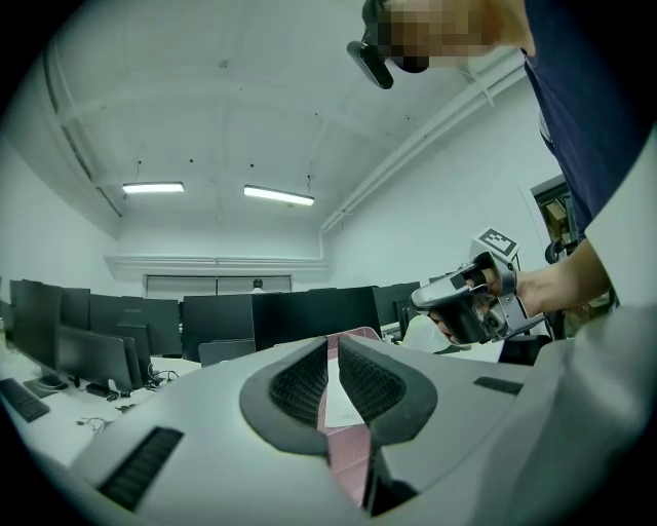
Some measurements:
Q: Which is at a greater distance from the camera, the spot at pixel x=400, y=130 or the spot at pixel x=245, y=212? Answer in JSON.
A: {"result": "spot at pixel x=245, y=212"}
Q: depth of the spot at pixel x=416, y=208
In metres, please. Answer in JSON.
A: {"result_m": 2.01}
Q: How far away does the spot at pixel x=247, y=210 sit from the point where this was shot? In metres, please. Answer in JSON.
A: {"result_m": 3.21}
Q: How long would a straight line from the spot at pixel x=247, y=210 to the spot at pixel x=206, y=242 be? In metres, please. Answer in JSON.
A: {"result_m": 1.16}
Q: How far does the camera sit from the spot at pixel x=349, y=225? In metres, please. Answer in JSON.
A: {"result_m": 3.37}
Q: Judging from the image, how far is the spot at pixel x=400, y=130 from the spot at pixel x=354, y=317? In metres, please. Answer in JSON.
A: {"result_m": 2.67}
Q: How far does the spot at pixel x=354, y=317 lie from the point of view of this shot? In metres, please. Answer in JSON.
A: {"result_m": 0.61}
